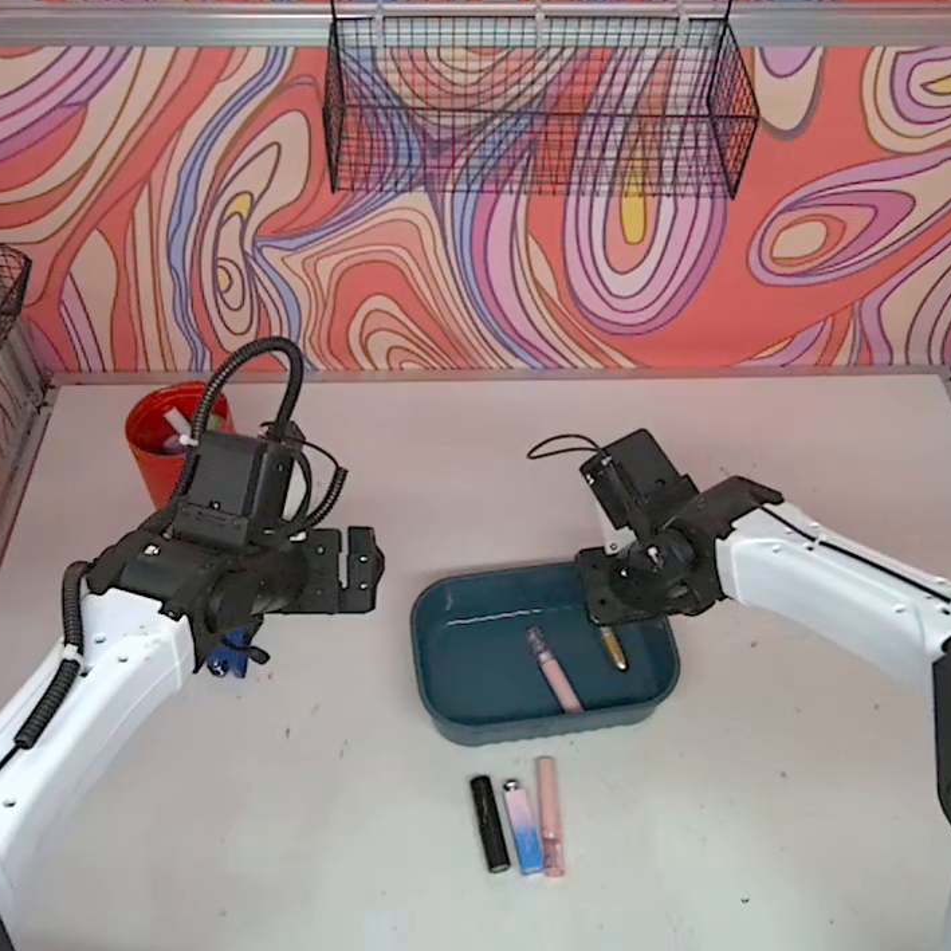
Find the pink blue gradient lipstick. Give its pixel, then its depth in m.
(527, 834), 0.857 m
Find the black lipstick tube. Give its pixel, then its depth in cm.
(492, 834), 85.8 cm
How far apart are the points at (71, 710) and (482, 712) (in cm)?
50.4
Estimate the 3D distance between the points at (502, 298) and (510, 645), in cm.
43.6
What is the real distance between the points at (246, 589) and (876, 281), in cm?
89.1
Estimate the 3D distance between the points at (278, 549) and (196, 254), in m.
0.547
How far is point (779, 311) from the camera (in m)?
1.201
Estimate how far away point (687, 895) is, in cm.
84.1
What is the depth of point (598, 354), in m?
1.257
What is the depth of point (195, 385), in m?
1.009
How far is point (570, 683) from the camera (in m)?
0.950
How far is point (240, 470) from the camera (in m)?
0.630
